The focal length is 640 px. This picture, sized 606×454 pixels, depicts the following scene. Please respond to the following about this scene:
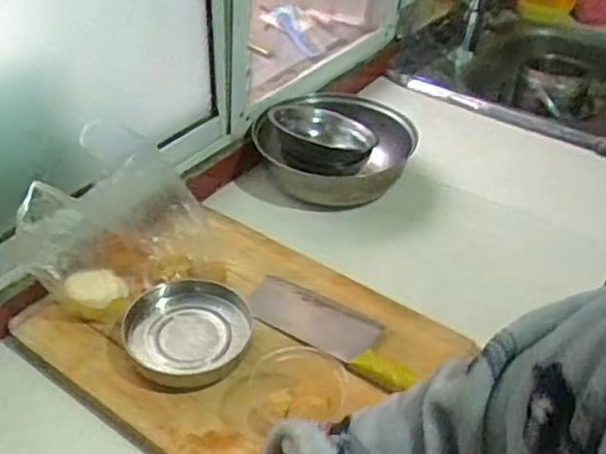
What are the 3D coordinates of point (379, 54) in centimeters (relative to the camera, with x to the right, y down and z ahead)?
(16.3, -37.0, 136.7)

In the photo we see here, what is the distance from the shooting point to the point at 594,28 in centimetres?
132.3

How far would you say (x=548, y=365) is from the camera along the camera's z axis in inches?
12.87

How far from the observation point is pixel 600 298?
33.3cm

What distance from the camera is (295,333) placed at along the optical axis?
78.9 cm

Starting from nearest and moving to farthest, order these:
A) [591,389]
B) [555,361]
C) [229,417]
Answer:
[591,389]
[555,361]
[229,417]

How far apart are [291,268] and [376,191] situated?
0.221 metres

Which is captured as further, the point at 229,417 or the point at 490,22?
the point at 490,22

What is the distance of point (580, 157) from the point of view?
43.48 inches

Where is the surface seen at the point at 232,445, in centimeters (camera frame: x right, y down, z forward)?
(-7.3, 22.7, 66.2)

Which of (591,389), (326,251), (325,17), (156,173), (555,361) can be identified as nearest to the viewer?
(591,389)

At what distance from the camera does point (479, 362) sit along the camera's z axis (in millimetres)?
359

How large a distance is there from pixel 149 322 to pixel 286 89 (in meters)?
0.598

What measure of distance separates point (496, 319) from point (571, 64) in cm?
54.0

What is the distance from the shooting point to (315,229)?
988 millimetres

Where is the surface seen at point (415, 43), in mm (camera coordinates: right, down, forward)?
(243, -396, 1382)

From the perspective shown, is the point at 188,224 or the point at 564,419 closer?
the point at 564,419

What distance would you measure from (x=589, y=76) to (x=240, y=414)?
960 millimetres

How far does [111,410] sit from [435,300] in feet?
1.611

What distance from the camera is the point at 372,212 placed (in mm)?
1017

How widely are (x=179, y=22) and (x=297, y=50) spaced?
0.391 meters

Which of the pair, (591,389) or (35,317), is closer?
(591,389)

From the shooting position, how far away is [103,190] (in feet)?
2.452
